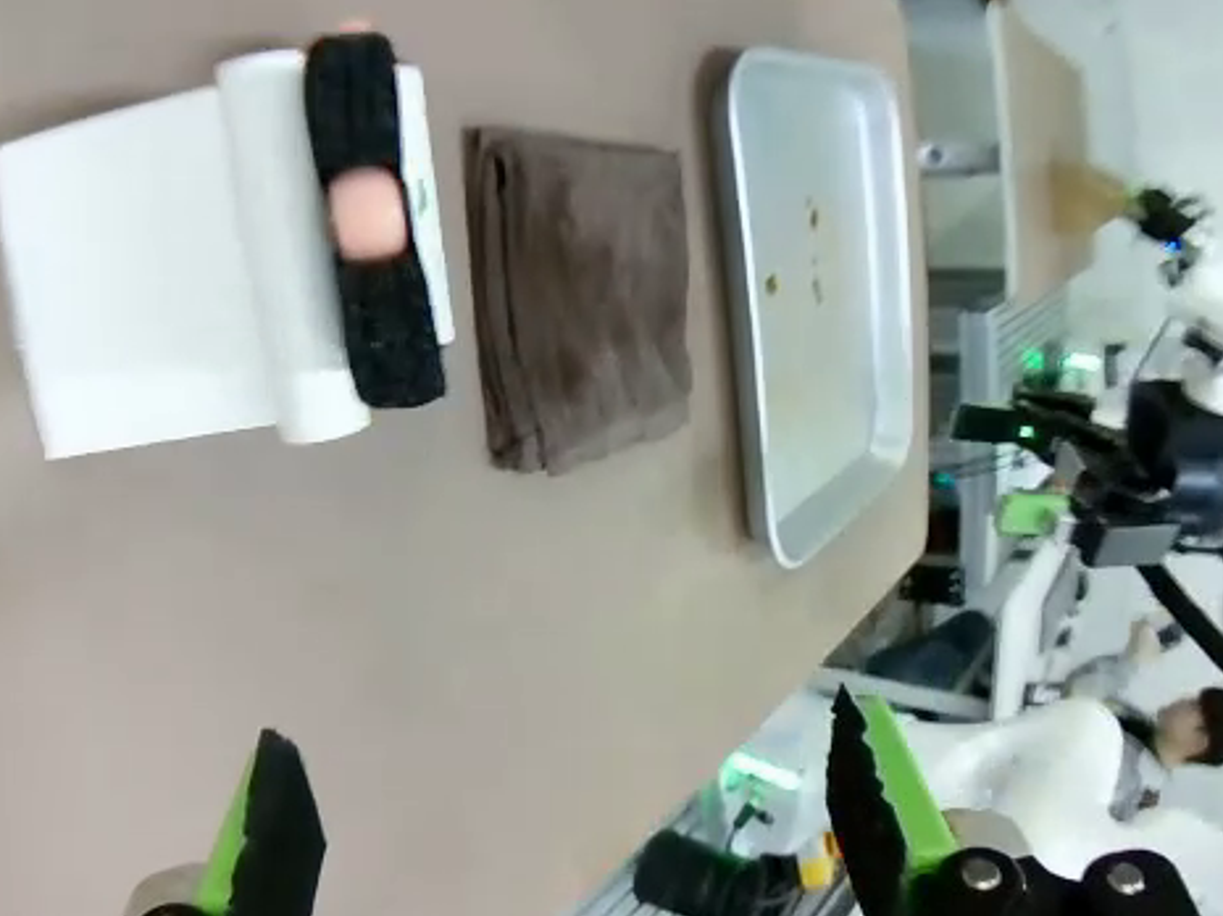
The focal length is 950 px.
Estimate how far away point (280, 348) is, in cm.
25.0
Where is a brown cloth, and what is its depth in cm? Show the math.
Pixel: (577, 222)
Endpoints: (570, 138), (594, 458)
Span in the image = sqrt((594 - 570)^2 + (458 - 138)^2) = 321 px
Real span: about 16.3 cm
Distance = focal length * real span / span in the image = 950 * 16.3 / 321 = 48.2 cm
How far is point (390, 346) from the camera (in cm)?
19.6
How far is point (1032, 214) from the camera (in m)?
1.847
